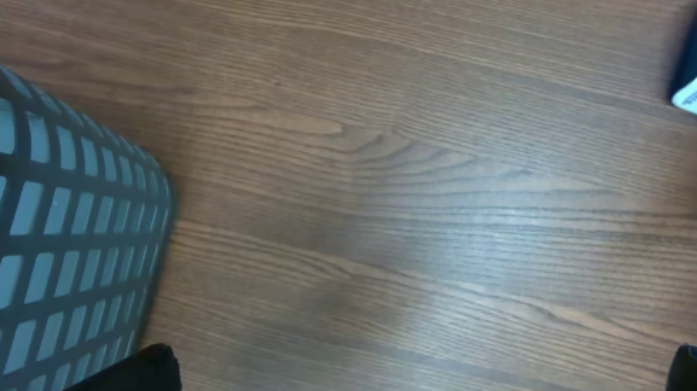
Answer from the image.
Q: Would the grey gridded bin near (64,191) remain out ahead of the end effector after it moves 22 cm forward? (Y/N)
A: N
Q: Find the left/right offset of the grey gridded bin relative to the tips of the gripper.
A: Looks like 18 cm to the left.
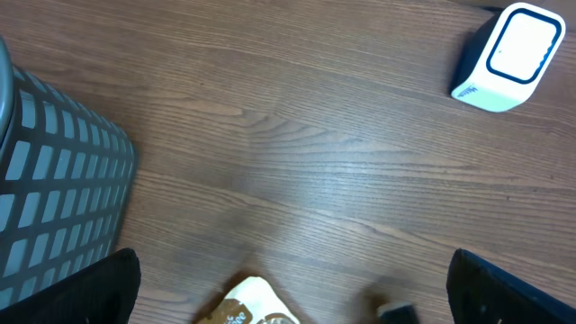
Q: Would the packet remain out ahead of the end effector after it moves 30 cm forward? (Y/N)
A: N
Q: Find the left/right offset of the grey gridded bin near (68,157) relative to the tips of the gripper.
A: Looks like 19 cm to the left.
